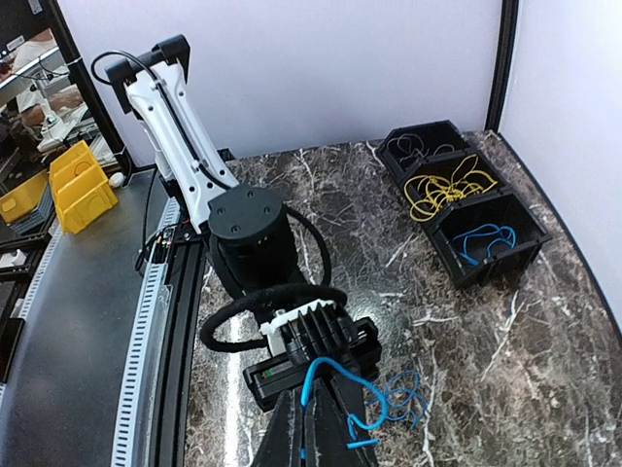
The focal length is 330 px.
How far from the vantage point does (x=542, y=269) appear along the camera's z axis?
0.479m

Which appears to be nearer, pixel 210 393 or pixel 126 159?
pixel 210 393

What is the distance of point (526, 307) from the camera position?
0.443m

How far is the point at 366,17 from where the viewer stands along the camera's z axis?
0.601 metres

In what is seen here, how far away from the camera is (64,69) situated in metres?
0.714

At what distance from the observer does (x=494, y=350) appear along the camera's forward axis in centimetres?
41.3

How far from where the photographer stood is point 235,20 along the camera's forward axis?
0.596m

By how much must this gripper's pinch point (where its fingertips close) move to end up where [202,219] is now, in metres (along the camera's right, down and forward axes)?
(-0.094, -0.066, 0.213)

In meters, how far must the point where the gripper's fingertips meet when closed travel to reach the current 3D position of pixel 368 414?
0.363

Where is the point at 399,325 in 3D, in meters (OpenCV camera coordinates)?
(0.146, 0.135, 0.470)

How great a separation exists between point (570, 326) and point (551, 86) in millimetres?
473

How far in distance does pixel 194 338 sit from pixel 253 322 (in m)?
0.101

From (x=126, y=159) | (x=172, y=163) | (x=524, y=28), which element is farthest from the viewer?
(x=126, y=159)

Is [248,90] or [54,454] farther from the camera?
[248,90]

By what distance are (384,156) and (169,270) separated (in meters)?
0.491

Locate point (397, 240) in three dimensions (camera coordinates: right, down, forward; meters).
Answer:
(0.168, 0.011, 0.572)

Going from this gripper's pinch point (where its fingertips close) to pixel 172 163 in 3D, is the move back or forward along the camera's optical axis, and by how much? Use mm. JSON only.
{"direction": "forward", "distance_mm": 211}

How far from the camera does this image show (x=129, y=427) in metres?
0.406

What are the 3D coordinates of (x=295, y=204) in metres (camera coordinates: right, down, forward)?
(-0.012, -0.060, 0.667)

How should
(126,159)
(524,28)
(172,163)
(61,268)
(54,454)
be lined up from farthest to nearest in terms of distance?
1. (126,159)
2. (61,268)
3. (524,28)
4. (54,454)
5. (172,163)

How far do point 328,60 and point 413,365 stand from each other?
63.2 centimetres

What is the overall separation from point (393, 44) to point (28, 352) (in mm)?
1042

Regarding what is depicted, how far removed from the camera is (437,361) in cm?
42.3

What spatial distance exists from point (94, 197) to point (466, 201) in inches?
31.71

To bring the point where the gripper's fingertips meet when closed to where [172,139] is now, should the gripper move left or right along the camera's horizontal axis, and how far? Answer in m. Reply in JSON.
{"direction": "left", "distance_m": 0.127}

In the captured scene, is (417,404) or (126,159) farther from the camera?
(126,159)

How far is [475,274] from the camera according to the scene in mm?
450
